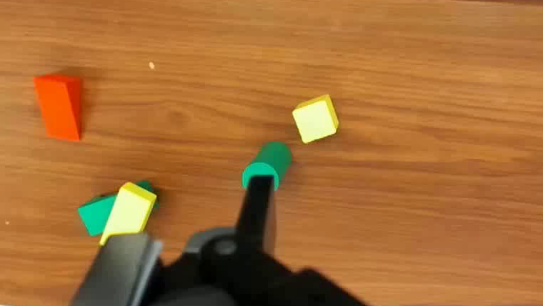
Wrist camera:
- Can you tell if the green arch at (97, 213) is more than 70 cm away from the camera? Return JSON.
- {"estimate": false}
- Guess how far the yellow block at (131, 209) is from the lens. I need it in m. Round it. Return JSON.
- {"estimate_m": 0.48}
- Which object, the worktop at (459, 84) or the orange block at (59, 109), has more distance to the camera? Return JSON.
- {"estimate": "orange block"}
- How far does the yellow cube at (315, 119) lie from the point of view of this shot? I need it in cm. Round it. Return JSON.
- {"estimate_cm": 42}
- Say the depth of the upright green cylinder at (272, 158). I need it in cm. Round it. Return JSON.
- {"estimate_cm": 43}
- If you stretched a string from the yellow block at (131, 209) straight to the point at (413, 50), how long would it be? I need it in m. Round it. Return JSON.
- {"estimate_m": 0.28}
